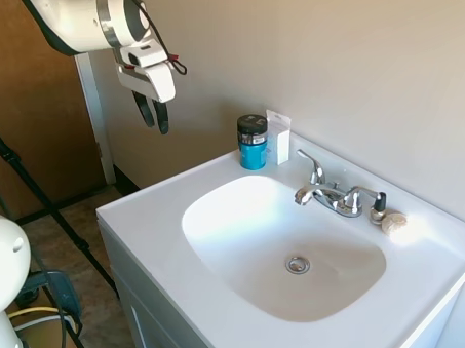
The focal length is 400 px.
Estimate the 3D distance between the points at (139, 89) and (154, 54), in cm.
12.0
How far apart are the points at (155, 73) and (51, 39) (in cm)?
18.8
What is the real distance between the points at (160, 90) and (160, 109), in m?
0.081
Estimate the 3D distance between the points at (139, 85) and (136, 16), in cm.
19.8
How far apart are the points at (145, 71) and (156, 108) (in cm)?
10.4
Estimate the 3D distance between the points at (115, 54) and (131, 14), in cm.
15.5
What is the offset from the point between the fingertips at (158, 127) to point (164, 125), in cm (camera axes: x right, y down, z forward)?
2.5, -0.1, -3.3
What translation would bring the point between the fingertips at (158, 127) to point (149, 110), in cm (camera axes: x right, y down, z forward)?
-2.1, -4.2, -0.4
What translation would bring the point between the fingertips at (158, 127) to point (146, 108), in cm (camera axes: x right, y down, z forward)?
-2.6, -4.5, -1.1
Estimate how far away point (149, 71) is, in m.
0.811
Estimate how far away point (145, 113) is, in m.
0.959
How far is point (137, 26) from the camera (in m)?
0.725
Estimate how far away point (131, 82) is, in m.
0.913
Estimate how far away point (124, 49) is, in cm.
81.6
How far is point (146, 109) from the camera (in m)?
0.957
